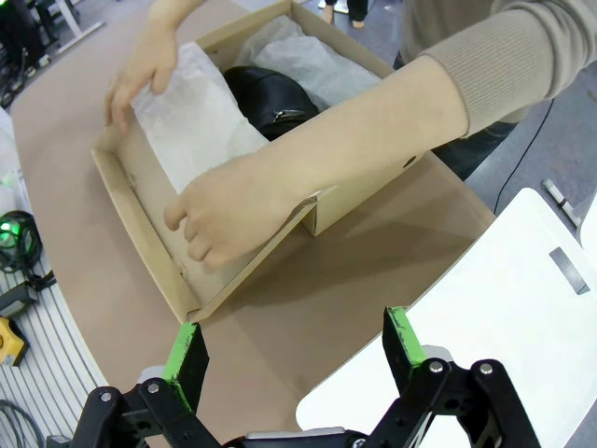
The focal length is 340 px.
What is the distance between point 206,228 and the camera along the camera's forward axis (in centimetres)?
29.4

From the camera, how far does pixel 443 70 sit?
23.7 cm

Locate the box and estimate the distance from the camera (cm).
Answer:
(140, 177), 49.2 cm

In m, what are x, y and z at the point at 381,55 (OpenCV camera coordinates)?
(0.506, -1.083, 1.847)

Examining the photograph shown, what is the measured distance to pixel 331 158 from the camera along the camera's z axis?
260 mm

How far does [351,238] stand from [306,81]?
22.9 centimetres

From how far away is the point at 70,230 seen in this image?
1.527 feet

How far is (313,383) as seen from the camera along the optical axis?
38.6 centimetres

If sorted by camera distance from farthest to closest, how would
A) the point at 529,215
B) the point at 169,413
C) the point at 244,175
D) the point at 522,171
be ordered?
1. the point at 522,171
2. the point at 529,215
3. the point at 244,175
4. the point at 169,413

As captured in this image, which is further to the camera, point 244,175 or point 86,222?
point 86,222

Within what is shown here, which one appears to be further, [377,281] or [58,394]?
[58,394]

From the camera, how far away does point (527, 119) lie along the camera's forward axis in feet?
5.335

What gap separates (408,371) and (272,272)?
343mm

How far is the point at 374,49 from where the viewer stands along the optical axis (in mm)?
1870

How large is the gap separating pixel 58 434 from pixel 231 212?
61.5 cm

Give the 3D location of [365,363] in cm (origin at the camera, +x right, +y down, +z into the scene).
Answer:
(8.1, 16.2, 38.7)

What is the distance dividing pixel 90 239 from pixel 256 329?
0.978 ft

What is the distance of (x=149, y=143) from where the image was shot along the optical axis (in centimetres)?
45.6
